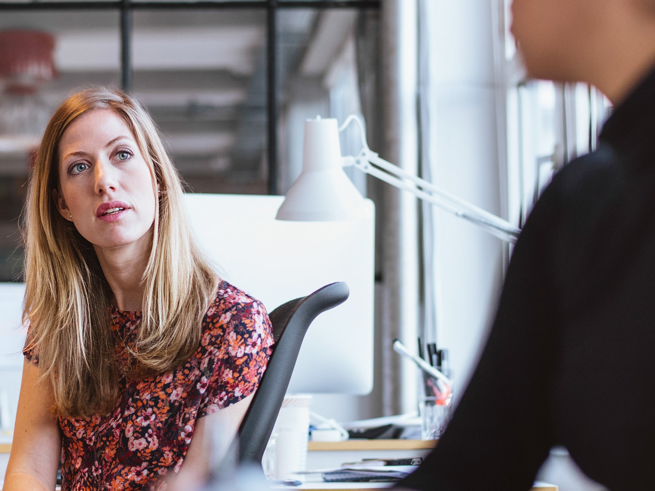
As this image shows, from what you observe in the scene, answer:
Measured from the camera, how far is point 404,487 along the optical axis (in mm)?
1037

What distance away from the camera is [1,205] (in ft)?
18.4

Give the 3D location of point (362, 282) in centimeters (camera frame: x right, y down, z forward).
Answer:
(8, 9, 280)

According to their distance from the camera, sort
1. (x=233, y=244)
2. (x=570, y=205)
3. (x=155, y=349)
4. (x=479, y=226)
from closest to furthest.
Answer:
(x=570, y=205), (x=155, y=349), (x=233, y=244), (x=479, y=226)

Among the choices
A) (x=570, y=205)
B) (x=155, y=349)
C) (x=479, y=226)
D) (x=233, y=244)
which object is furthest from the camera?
(x=479, y=226)

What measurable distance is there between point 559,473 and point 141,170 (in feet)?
8.18

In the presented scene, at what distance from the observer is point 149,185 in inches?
88.3

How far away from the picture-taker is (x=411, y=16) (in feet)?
18.1

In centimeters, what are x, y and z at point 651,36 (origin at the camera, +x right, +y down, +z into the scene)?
(26, -17, 93)

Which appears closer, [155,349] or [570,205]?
[570,205]

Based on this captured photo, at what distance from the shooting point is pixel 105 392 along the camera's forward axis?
6.79ft

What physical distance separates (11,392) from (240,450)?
3726 mm

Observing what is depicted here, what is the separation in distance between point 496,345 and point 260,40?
16.4ft

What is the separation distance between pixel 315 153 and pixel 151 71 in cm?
336

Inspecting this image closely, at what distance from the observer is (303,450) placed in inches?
98.6

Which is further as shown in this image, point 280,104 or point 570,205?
point 280,104

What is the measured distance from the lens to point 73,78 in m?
5.79

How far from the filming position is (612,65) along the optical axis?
3.13 ft

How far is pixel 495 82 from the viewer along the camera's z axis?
5703 mm

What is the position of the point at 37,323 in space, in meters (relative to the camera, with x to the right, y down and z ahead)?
(-0.58, 0.16, 2.20)

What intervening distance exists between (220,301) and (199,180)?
3591 millimetres

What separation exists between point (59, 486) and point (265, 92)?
3.68m

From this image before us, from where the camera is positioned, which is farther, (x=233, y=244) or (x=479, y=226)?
(x=479, y=226)
